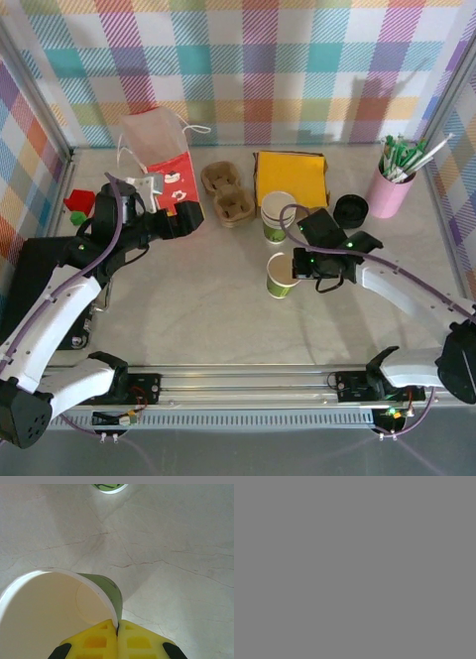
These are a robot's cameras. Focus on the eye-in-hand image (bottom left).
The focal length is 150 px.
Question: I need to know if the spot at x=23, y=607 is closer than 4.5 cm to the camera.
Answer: No

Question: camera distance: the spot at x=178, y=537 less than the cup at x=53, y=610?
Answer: No

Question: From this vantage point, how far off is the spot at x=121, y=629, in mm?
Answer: The depth of the spot at x=121, y=629 is 75 mm.

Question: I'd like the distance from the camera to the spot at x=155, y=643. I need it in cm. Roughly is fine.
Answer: The camera is separated from the spot at x=155, y=643 by 6 cm.

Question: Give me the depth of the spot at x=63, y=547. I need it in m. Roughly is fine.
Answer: Measured from the camera, the spot at x=63, y=547 is 0.22 m away.

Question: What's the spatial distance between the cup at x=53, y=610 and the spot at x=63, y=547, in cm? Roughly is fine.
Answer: Taking depth into account, the cup at x=53, y=610 and the spot at x=63, y=547 are 12 cm apart.

